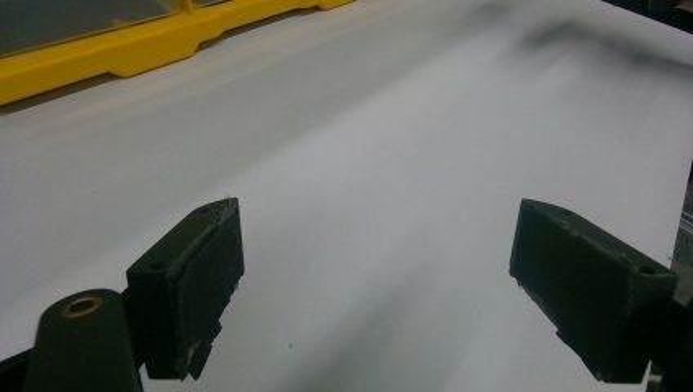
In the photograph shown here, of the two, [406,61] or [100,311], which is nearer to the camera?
[100,311]

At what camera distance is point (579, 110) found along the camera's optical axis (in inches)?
11.69

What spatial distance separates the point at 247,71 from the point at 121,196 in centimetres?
13.1

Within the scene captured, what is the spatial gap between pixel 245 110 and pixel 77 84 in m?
0.11

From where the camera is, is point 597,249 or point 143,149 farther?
point 143,149

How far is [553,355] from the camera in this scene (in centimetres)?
16.5

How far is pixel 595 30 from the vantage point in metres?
0.41

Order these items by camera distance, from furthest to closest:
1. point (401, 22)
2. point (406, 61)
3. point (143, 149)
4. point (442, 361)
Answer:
point (401, 22)
point (406, 61)
point (143, 149)
point (442, 361)

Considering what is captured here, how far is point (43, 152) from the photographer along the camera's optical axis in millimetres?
193

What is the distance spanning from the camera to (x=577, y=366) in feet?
0.54

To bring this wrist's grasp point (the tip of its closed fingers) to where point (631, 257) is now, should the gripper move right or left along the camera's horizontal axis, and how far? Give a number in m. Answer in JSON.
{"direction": "right", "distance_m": 0.046}

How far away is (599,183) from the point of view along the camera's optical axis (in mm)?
244

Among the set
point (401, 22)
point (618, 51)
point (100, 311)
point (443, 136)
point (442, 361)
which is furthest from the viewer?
point (618, 51)

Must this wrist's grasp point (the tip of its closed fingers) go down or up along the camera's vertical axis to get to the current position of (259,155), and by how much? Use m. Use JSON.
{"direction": "up", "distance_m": 0.032}

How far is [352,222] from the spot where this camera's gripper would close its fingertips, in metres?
0.08

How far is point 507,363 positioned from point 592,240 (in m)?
0.11

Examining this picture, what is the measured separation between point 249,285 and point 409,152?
0.13 meters

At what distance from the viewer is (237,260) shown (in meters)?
0.09

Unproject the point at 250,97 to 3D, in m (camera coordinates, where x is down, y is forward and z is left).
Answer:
(-0.069, 0.246, 0.066)

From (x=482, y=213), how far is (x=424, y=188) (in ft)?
0.12

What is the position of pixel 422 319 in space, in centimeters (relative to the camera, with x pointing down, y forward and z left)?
(5.8, 16.6, -3.6)

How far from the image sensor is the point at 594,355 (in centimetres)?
7.3

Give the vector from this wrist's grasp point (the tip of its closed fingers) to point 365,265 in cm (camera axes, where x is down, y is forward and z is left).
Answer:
(2.7, 6.6, 0.0)

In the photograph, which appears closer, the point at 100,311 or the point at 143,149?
the point at 100,311

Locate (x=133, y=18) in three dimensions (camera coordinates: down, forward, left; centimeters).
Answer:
(-11.8, 23.4, 14.2)

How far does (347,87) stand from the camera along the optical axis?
26.9 centimetres

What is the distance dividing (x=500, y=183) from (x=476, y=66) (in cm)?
14.0
